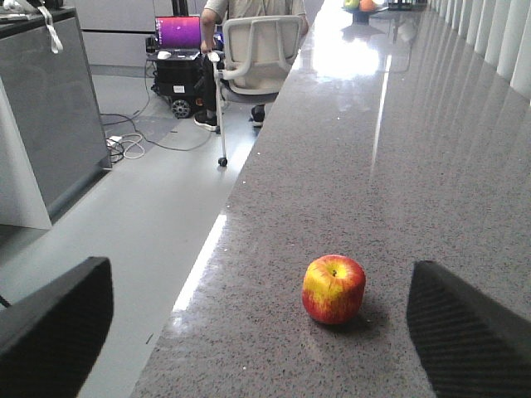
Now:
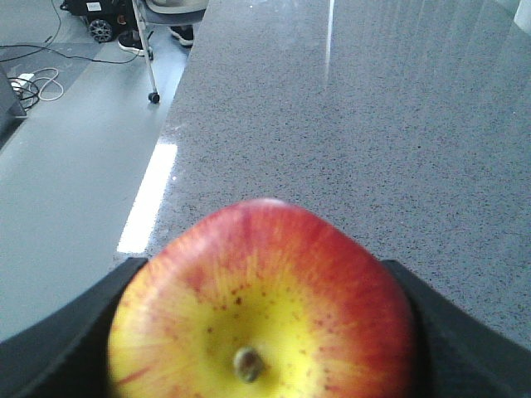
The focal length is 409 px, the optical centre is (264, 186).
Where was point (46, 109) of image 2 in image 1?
[128, 164]
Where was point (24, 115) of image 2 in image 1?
[110, 168]
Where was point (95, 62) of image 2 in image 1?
[173, 133]
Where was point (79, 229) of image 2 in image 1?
[144, 261]
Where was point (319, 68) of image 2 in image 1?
[368, 123]
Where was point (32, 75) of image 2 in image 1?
[120, 137]
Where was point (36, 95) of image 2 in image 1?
[122, 153]
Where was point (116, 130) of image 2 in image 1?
[184, 186]
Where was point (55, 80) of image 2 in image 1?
[138, 143]
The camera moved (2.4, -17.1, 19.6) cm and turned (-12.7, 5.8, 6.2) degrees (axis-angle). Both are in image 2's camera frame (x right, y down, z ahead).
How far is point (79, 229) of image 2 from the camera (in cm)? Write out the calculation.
In image 1: (144, 261)
Lens distortion: small
Without the rotation = (144, 261) rotated by (12.7, -5.8, -6.2) degrees = (104, 186)
Parallax in y = 186 - 229 = -43 px
Pixels from centre = 186 - 186 = 0 px
Depth = (focal length × move down - pixels from centre × move ahead) / parallax = (409 × (-17.1) - 0 × 19.6) / (-43) = (-6993.9 - 0) / (-43) = -6993.9 / (-43) = 162.6 cm
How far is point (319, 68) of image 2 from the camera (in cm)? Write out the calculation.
In image 1: (368, 123)
Lens distortion: small
Without the rotation = (368, 123) rotated by (12.7, -5.8, -6.2) degrees = (317, 18)
Parallax in y = 18 - 68 = -50 px
Pixels from centre = 18 - 186 = -168 px
Depth = (focal length × move down - pixels from centre × move ahead) / parallax = (409 × (-17.1) - (-168) × 19.6) / (-50) = (-6993.9 - (-3292.8)) / (-50) = -3701.1 / (-50) = 74.0 cm
